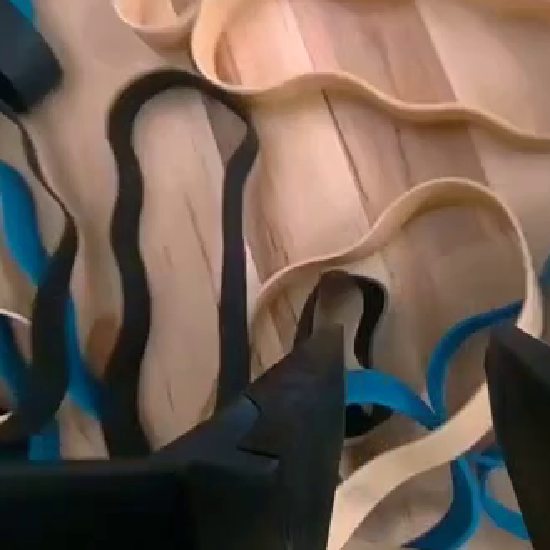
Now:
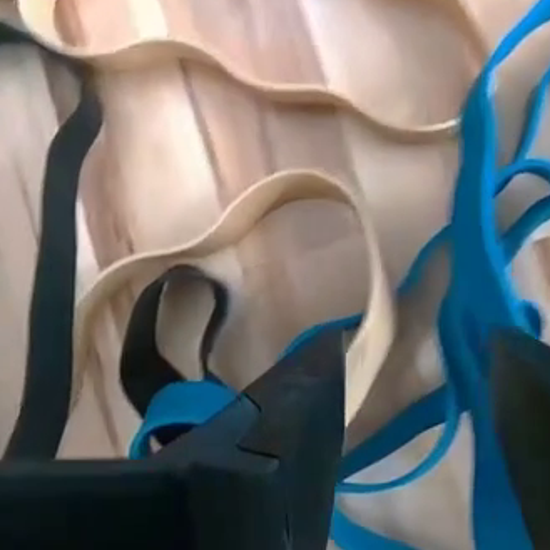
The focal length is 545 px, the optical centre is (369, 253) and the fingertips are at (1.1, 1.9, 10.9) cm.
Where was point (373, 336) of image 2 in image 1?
[526, 326]
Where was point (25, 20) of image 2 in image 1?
[198, 68]
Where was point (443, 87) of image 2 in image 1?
out of view
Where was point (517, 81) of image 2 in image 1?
out of view
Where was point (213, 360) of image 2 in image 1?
[374, 352]
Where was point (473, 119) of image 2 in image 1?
out of view
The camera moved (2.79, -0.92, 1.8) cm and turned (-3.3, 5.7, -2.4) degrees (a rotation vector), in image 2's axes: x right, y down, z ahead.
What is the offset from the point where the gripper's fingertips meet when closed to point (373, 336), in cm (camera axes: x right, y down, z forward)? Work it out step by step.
Same point in image 1: (526, 326)
Lens distortion: small
Corrected for the turn = (526, 326) rotated by (3.3, -5.7, 2.4) degrees = (466, 298)
Disparity in x = 466 - 373 = 93 px
Pixels from centre = 466 - 369 = 97 px
Depth = (focal length * move right - pixels from centre * move ahead) / disparity = (545 * 2.79 - 97 * 1.8) / 93 = (1520.55 - 174.6) / 93 = 1345.95 / 93 = 14.5 cm
Right of the camera = (x - centre x) * depth / focal length = (373 - 369) * 14.5 / 545 = 0.1 cm
Down from the camera = (y - centre y) * depth / focal length = (336 - 253) * 14.5 / 545 = 2.2 cm
From the fingertips = (right, down, depth) - fingertips = (0.1, 2.2, 14.5) - (1.1, 1.9, 10.9) = (-1.0, 0.3, 3.6) cm
Would closing now pinch that exact spot? no
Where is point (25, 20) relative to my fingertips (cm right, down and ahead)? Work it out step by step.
Same point in image 1: (198, 68)
Lens distortion: small
Corrected for the turn = (198, 68) rotated by (3.3, -5.7, 2.4) degrees = (141, 16)
Disparity in x = 141 - 25 = 116 px
Pixels from centre = 141 - 369 = -228 px
Depth = (focal length * move right - pixels from centre * move ahead) / disparity = (545 * 2.79 - (-228) * 1.8) / 116 = (1520.55 - (-410.4)) / 116 = 1930.95 / 116 = 16.6 cm
Right of the camera ~ -10.6 cm
Down from the camera ~ -7.2 cm
From the fingertips = (right, down, depth) - fingertips = (-10.6, -7.2, 16.6) - (1.1, 1.9, 10.9) = (-11.7, -9.1, 5.7) cm
Would closing now pinch that exact spot? no
